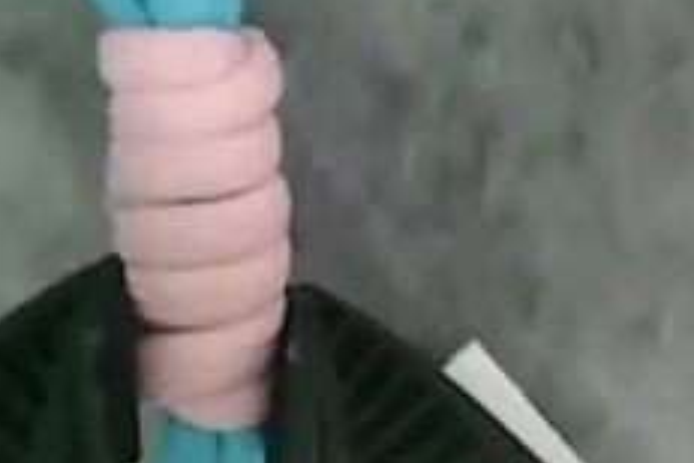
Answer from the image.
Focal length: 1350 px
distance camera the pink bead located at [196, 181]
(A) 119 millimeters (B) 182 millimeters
A
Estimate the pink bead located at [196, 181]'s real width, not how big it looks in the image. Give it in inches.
0.6 inches
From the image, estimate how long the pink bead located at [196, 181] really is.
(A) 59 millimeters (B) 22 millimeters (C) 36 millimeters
C
